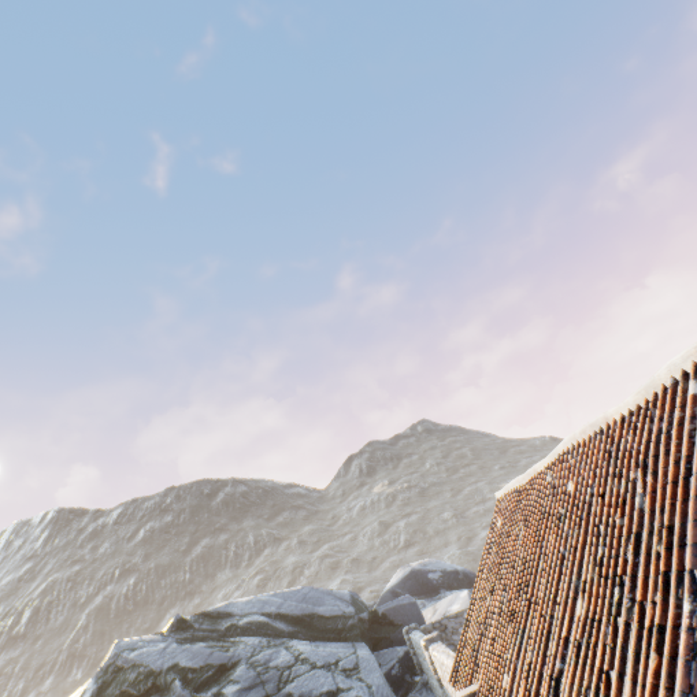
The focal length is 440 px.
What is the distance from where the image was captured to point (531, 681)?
18.8 ft

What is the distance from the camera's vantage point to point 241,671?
16744mm

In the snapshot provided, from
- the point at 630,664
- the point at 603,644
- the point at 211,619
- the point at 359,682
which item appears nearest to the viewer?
the point at 630,664

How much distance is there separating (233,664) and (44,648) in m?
74.4

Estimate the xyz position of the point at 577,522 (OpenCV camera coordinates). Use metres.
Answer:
(3.10, 2.40, 6.17)

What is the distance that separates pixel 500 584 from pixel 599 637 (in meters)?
4.26

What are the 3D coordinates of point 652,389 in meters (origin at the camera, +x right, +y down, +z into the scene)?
(3.66, 0.52, 5.54)

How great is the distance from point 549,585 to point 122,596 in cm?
9030

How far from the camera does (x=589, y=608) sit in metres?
5.08

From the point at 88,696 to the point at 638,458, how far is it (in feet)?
74.6

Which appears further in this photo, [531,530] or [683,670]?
[531,530]

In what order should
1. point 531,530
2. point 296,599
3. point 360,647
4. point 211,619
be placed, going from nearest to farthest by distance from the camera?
1. point 531,530
2. point 360,647
3. point 211,619
4. point 296,599

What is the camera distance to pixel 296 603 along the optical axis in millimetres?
22271

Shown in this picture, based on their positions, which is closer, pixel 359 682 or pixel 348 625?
pixel 359 682

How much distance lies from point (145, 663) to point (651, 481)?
2029cm

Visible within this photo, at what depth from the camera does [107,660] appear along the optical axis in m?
17.7

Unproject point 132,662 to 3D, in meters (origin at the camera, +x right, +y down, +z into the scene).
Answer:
(-8.95, 12.93, 17.32)

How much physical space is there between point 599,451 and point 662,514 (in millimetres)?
2062

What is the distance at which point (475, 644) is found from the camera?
8634mm

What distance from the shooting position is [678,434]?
4.67 metres

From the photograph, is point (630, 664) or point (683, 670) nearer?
point (683, 670)

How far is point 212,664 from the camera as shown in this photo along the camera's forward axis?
17.1m

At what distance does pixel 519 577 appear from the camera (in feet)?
25.2
